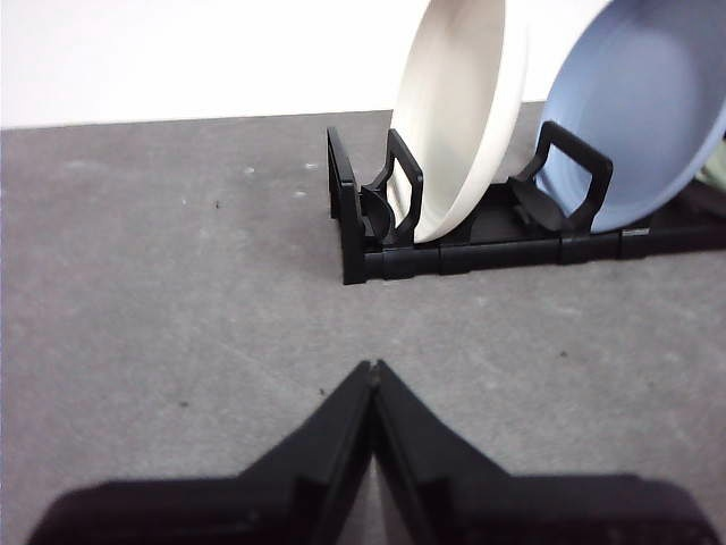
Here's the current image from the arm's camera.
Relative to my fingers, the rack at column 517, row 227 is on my right.
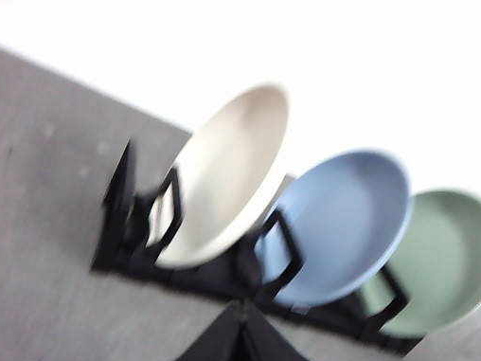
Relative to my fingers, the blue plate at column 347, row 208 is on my right.
